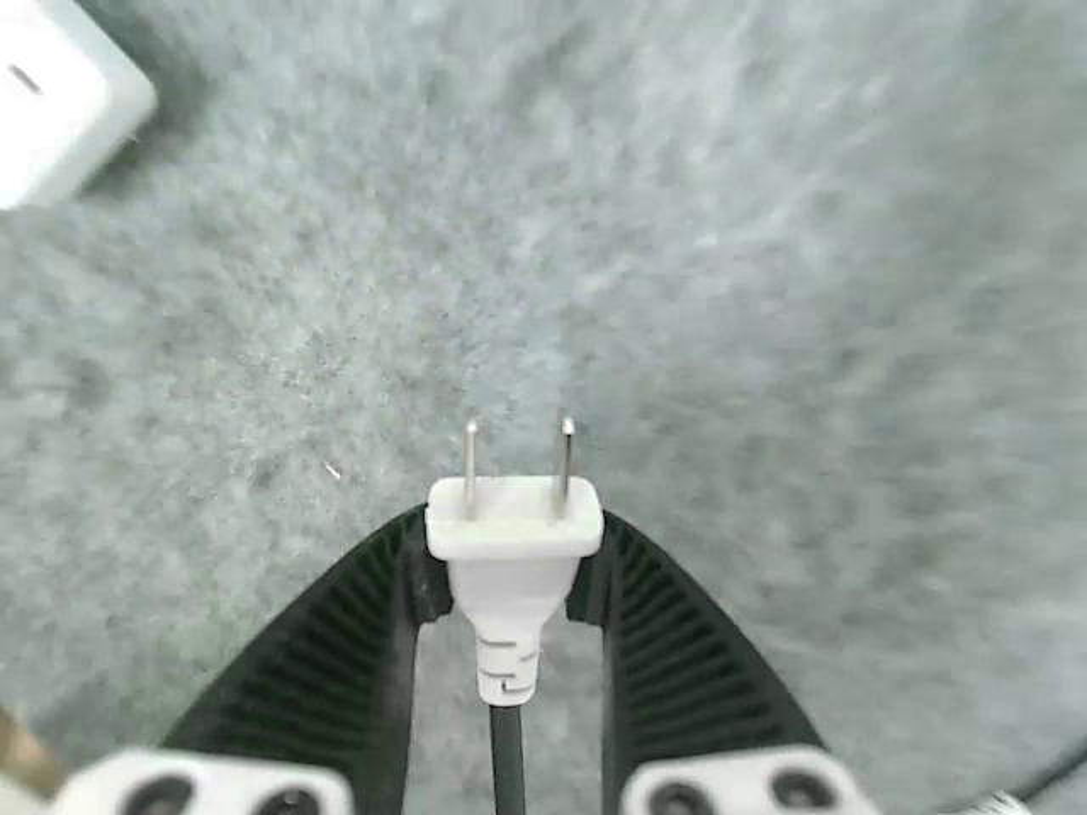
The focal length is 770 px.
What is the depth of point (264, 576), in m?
0.19
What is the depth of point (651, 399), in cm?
18.7
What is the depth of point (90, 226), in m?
0.16
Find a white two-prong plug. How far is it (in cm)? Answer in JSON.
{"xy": [512, 535], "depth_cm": 11.6}
